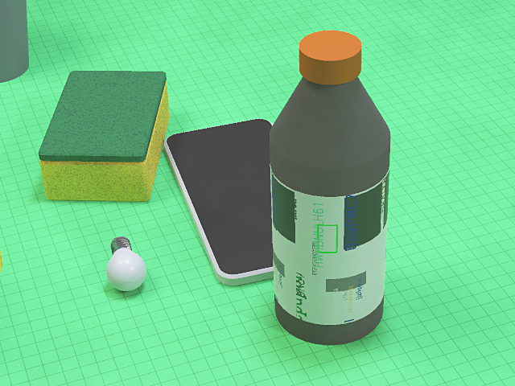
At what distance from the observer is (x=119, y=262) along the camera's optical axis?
0.652 m

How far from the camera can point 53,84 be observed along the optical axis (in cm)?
85.7

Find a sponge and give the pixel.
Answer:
(105,137)

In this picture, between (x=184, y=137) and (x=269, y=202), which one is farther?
(x=184, y=137)

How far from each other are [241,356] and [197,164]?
0.173m

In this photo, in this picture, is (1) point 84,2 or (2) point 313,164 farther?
(1) point 84,2

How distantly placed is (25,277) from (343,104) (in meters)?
0.237

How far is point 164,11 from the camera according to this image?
94.6 cm

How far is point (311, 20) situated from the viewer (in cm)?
92.6

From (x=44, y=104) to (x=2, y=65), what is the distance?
0.049 metres

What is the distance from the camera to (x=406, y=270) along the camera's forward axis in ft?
2.203

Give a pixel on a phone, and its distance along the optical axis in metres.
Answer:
(228, 195), 0.723 metres

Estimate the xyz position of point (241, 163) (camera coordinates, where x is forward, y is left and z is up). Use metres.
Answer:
(0.751, 0.010, 0.019)

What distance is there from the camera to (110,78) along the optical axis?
788 mm

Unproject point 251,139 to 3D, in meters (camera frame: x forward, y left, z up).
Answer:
(0.774, 0.004, 0.036)

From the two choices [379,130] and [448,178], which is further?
[448,178]

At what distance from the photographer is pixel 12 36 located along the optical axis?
843 mm

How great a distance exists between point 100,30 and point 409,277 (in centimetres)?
38.0

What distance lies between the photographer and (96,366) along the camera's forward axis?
2.021 feet
